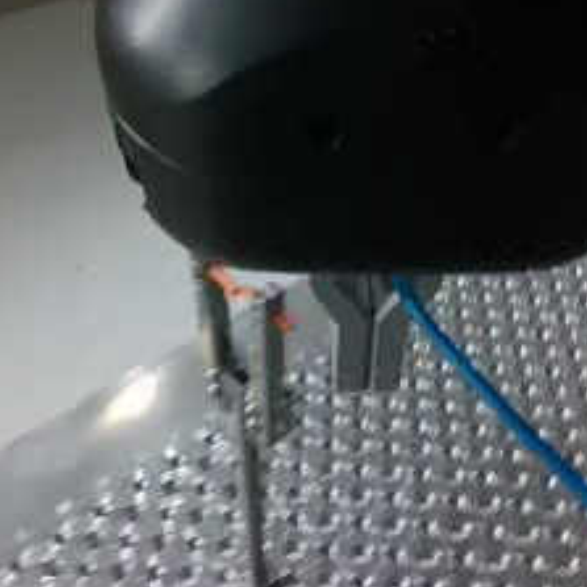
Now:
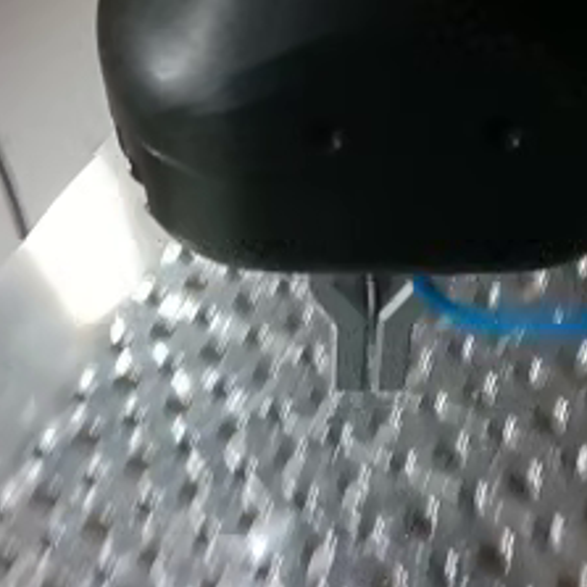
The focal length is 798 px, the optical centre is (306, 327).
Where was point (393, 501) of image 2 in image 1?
out of view
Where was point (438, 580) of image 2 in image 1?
out of view
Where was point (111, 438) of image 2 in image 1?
out of view
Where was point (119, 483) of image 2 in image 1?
out of view
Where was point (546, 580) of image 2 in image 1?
out of view
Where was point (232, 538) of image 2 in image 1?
out of view
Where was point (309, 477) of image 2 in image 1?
out of view
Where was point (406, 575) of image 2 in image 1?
out of view
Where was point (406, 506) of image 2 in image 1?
out of view
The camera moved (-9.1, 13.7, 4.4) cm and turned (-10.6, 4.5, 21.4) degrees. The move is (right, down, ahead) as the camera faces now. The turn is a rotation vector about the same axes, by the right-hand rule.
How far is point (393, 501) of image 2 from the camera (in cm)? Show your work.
Same point in image 1: out of view, so can't triangulate
Estimated depth: about 21.5 cm
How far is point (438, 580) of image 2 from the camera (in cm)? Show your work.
Same point in image 1: out of view, so can't triangulate
Estimated depth: about 20.3 cm
